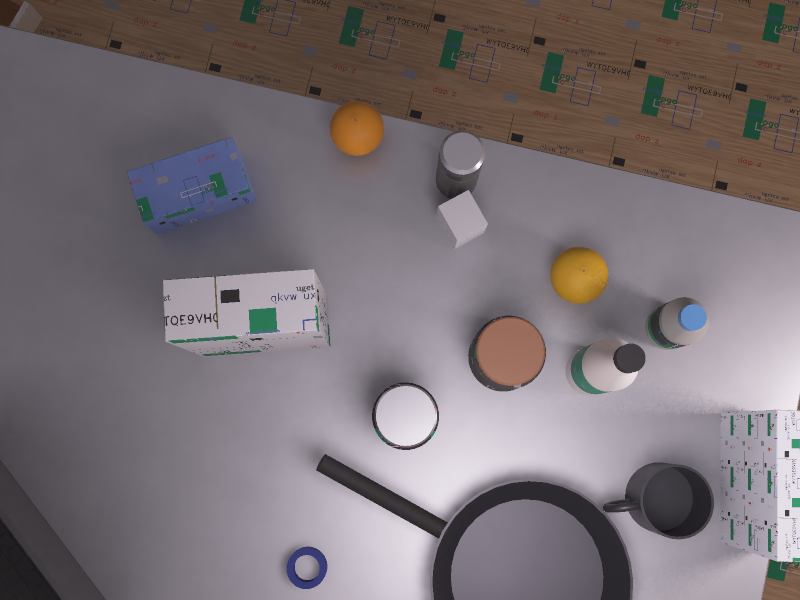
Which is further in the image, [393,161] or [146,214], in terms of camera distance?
[393,161]

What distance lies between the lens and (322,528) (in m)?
1.25

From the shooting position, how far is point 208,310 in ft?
3.49

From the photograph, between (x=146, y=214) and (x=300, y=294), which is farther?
(x=146, y=214)

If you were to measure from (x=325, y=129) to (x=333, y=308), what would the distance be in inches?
9.22

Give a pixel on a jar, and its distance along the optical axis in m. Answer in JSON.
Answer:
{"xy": [405, 416], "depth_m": 1.142}

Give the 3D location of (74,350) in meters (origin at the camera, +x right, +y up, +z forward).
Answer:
(-0.410, -0.064, 1.273)

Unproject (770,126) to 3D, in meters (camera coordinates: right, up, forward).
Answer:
(0.785, 0.368, 2.144)

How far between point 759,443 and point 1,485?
0.85 meters

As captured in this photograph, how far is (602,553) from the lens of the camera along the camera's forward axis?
1232 mm

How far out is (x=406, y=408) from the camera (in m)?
1.14

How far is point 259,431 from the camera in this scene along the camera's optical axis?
1.26 meters

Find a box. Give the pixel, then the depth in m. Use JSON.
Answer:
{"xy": [191, 186], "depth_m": 1.227}

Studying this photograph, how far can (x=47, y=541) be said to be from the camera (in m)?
1.15

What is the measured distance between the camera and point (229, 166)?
48.43 inches

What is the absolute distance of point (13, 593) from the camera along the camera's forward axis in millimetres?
1223

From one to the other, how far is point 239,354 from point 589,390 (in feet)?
1.43

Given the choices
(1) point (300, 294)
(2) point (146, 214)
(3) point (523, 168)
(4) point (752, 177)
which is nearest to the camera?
(1) point (300, 294)

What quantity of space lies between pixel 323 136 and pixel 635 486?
586 millimetres
